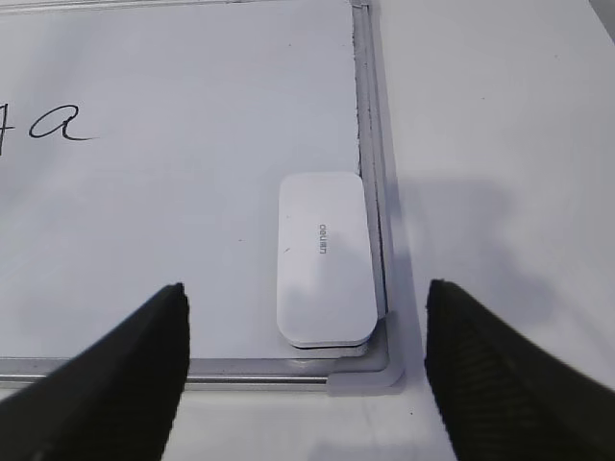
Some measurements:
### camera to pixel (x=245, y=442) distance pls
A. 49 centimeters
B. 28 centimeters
B

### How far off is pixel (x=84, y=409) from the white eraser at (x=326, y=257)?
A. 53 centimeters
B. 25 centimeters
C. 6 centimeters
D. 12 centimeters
B

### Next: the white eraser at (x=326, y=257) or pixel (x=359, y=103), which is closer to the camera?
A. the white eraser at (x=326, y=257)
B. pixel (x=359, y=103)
A

